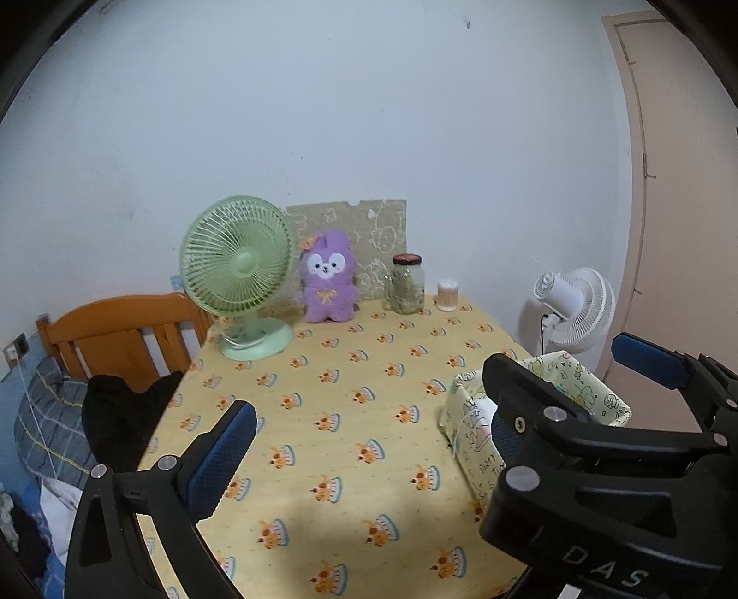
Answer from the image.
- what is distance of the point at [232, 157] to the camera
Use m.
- About 0.570 meters from the camera.
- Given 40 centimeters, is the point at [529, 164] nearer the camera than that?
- No.
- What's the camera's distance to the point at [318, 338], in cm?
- 62.3 centimeters, roughly.
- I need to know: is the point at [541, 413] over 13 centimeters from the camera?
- No.
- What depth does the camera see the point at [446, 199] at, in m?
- The point at [446, 199] sits about 0.717 meters away.
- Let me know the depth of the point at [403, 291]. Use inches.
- Estimated at 27.4 inches.
